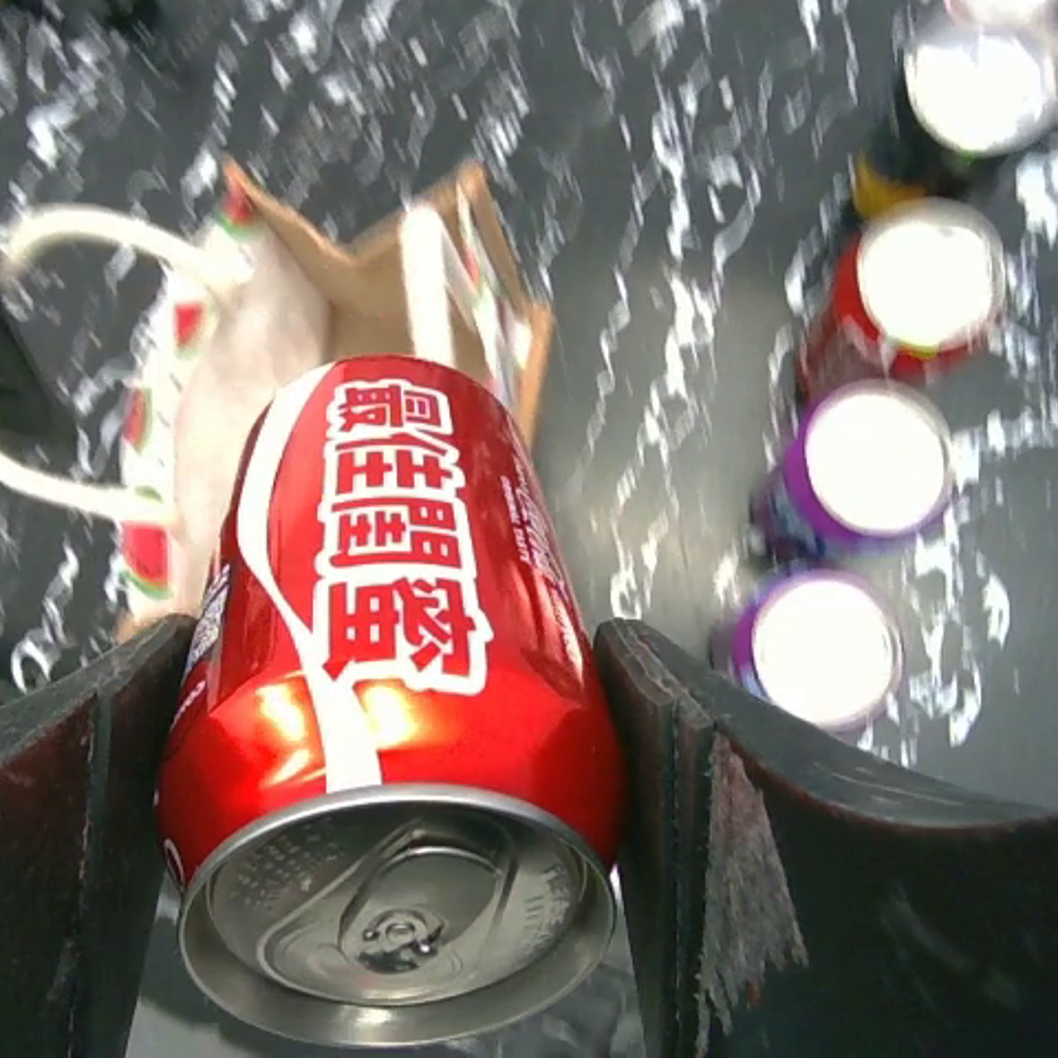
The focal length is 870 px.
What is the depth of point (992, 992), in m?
0.05
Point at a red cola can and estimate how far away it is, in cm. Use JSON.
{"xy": [393, 781], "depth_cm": 9.5}
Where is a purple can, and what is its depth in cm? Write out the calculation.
Pixel: (862, 479)
Opposite edges: (843, 388), (856, 552)
Size in pixels = sqrt((856 - 843)^2 + (552 - 388)^2) = 165 px
True size ≈ 6.6 cm
Distance from the camera = focal length * true size / size in pixels = 870 * 6.6 / 165 = 34.8 cm
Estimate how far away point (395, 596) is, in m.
0.11
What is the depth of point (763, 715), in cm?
9.8
